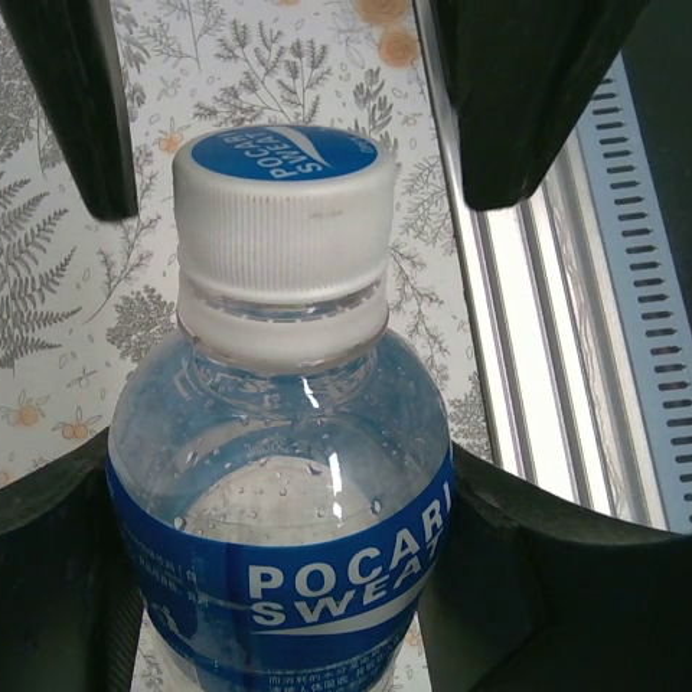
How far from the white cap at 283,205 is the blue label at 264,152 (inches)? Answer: 0.5
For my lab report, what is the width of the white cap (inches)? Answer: 1.1
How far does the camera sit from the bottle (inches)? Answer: 3.1
